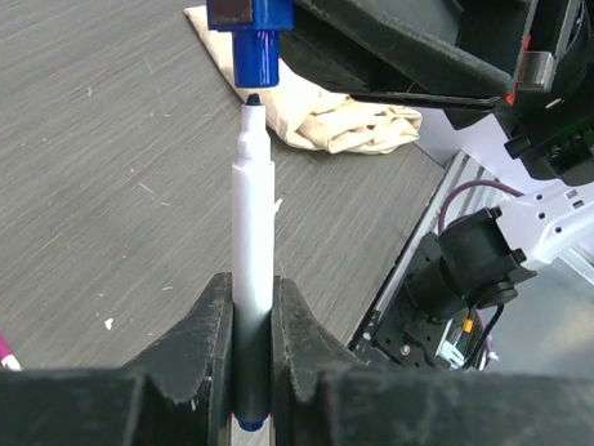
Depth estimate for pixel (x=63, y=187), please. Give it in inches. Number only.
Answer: 18.6
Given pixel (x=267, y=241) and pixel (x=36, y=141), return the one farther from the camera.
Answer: pixel (x=36, y=141)
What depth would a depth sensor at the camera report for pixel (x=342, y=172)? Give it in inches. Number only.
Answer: 26.3
